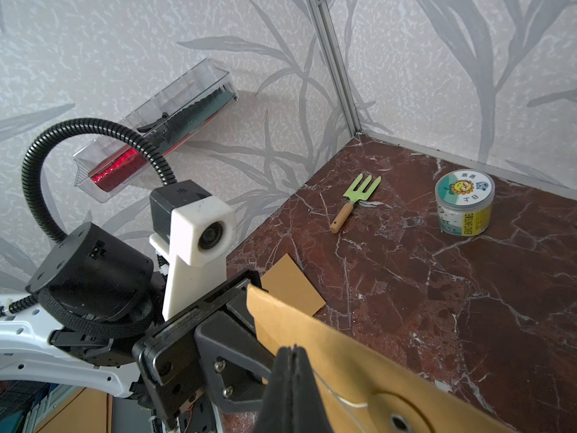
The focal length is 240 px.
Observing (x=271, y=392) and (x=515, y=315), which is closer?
(x=271, y=392)

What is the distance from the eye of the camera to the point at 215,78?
1.873ft

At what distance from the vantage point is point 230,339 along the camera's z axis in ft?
0.490

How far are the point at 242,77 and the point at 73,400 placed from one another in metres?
0.912

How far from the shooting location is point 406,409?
89 millimetres

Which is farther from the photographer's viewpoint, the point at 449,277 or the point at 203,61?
the point at 203,61

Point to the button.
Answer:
(399, 421)

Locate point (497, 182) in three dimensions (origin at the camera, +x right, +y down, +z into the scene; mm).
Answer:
(422, -65, 490)

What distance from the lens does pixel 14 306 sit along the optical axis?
0.813 feet

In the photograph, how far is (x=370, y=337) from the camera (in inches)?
16.89

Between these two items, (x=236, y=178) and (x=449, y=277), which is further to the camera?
(x=236, y=178)

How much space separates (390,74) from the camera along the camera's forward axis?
59.7 centimetres

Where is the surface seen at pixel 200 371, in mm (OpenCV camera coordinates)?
(-60, 99, 167)

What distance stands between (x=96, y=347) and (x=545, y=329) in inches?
21.59

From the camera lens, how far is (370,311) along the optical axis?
45.4 cm

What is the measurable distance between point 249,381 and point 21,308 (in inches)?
10.27

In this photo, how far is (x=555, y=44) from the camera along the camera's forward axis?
34.5 centimetres

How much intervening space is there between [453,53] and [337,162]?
0.365 meters
